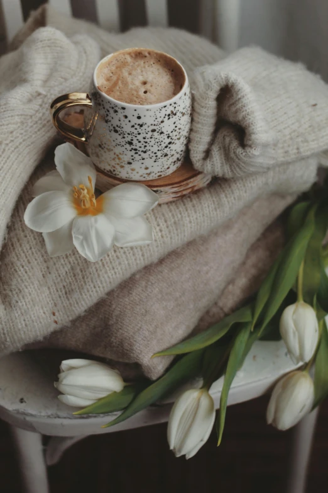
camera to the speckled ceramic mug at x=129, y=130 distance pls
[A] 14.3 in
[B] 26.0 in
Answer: [B] 26.0 in
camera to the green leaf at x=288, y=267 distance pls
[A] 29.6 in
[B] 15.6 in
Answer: [A] 29.6 in
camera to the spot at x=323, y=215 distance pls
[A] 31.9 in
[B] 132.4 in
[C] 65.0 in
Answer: [A] 31.9 in
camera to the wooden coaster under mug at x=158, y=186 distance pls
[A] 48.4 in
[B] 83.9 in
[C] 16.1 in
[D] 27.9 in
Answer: [D] 27.9 in
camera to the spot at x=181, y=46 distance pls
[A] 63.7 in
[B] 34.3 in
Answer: [B] 34.3 in
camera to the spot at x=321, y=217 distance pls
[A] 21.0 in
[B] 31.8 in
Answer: [B] 31.8 in
